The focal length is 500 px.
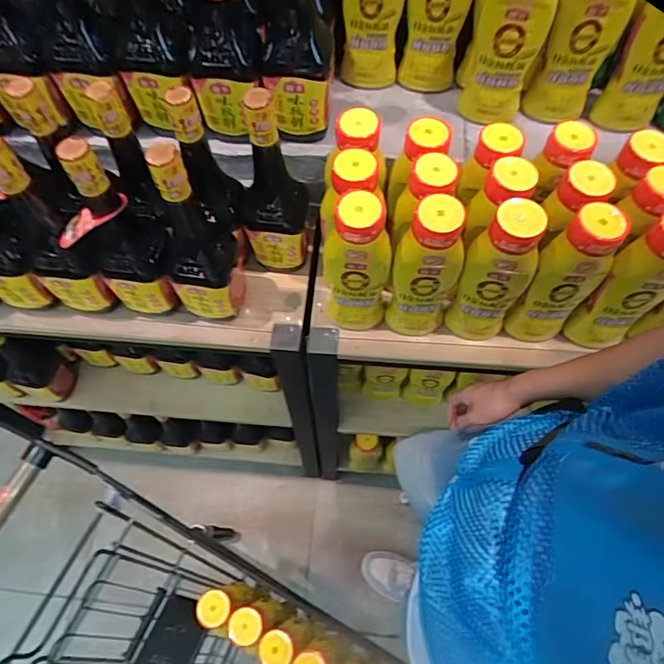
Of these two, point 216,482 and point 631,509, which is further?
point 216,482

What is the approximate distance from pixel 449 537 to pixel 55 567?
1244mm

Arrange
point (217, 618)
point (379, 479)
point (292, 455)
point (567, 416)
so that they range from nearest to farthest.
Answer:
point (567, 416)
point (217, 618)
point (292, 455)
point (379, 479)

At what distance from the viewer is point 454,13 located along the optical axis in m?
0.632

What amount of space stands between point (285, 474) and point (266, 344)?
841mm

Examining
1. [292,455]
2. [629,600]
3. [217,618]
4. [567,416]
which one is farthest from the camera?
[292,455]

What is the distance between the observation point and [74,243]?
0.567 meters

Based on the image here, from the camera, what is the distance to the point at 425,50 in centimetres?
67.2

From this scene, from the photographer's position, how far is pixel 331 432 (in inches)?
44.77

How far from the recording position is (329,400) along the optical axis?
1.035m

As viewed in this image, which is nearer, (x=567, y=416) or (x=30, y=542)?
(x=567, y=416)

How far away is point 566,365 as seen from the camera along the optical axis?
0.591 meters

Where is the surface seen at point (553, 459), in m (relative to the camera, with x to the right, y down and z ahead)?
(0.178, 0.102, 0.398)

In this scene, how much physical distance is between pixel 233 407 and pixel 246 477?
0.500 meters

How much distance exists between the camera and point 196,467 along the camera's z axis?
144.8 cm

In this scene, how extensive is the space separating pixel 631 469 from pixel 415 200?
0.351 m

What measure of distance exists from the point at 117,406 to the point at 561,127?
0.909 m

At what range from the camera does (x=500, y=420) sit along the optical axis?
652 millimetres

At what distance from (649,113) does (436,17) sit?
1.001 feet

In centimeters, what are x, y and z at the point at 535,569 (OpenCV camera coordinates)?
(15.8, 18.4, 38.6)

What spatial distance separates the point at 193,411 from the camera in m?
1.015

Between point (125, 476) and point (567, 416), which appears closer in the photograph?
point (567, 416)

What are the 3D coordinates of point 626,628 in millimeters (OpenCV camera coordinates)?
(165, 165, 277)
